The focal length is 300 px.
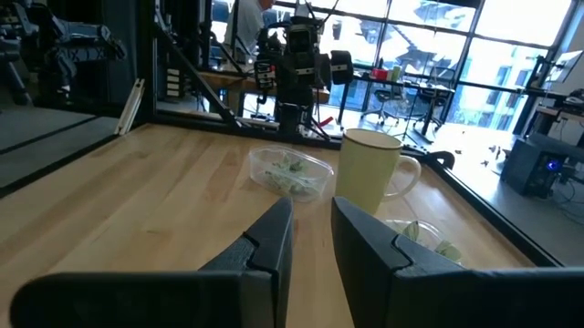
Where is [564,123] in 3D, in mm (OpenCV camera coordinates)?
(3008, -430, 3226)

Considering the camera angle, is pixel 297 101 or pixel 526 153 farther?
pixel 526 153

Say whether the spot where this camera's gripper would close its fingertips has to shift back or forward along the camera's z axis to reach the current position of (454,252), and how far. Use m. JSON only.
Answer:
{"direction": "forward", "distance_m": 0.199}

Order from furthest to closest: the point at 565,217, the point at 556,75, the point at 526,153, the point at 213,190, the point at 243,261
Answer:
1. the point at 556,75
2. the point at 526,153
3. the point at 565,217
4. the point at 213,190
5. the point at 243,261

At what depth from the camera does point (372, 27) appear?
13.238ft

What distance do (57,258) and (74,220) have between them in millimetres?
71

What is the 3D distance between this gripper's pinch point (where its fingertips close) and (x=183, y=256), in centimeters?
27.0

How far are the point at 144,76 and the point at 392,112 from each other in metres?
4.051

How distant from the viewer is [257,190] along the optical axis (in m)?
0.499

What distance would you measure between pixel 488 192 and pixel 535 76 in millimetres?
1752

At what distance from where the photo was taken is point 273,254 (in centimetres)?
6.6

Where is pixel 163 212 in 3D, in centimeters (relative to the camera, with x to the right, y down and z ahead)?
(-17.1, 6.8, 40.1)

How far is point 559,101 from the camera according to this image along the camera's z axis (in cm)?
323.2

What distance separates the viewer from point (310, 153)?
0.714m

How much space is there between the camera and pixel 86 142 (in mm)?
586

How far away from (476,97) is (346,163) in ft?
15.276

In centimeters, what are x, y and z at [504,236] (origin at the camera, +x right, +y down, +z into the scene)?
(34.2, 11.8, 47.1)

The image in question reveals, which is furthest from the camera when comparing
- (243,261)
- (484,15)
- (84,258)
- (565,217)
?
(484,15)

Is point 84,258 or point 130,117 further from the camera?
point 130,117

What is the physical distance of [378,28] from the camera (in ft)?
13.252

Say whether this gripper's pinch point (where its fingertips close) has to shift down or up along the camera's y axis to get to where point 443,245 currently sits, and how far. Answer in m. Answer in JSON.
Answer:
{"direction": "down", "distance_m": 0.072}

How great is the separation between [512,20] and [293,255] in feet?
16.497

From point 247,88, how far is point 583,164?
11.164ft

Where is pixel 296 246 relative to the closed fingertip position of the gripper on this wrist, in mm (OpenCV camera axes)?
(-3, 87, 266)

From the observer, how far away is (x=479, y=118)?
430.5 centimetres

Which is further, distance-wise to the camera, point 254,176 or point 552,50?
point 552,50

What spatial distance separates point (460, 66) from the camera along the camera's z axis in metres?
4.113
